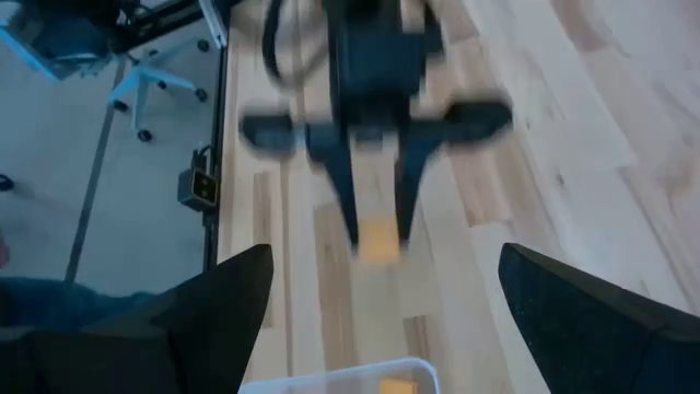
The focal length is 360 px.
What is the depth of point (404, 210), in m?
0.247
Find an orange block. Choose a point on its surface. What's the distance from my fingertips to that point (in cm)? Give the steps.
Where the fingertips would meet: at (388, 260), depth ≈ 10.9 cm
Orange block: at (380, 251), depth ≈ 24.5 cm
Ahead = object depth - fingertip depth = 24.5 - 10.9 = 13.6 cm
Right of the fingertips ≈ 0.8 cm
Down from the fingertips ≈ 1.7 cm
Straight-line distance = sqrt(ahead^2 + right^2 + down^2) = sqrt(13.6^2 + 0.8^2 + 1.7^2) = 13.7 cm
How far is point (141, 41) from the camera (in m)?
0.742
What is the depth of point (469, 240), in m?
0.373
